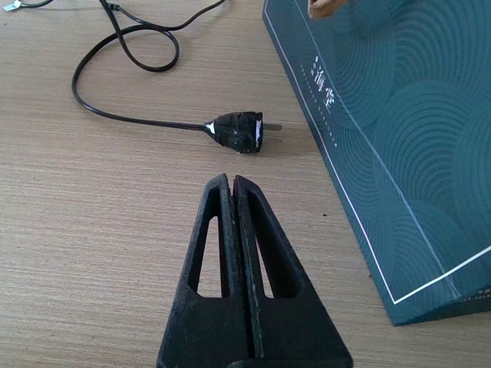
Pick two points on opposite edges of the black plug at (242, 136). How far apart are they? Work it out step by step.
True span ≈ 3.0 cm
Edge pixels: (242, 111), (242, 153)
Span in pixels = 153 - 111 = 42 px
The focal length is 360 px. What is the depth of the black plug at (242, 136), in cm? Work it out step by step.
Depth = focal length × true span / span in pixels = 360 × 3.0 / 42 = 25.7 cm
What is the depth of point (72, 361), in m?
0.196
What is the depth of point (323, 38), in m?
0.241
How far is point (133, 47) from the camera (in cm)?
33.8
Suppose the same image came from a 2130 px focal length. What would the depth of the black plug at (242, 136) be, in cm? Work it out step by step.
Depth = focal length × true span / span in pixels = 2130 × 3.0 / 42 = 152.1 cm
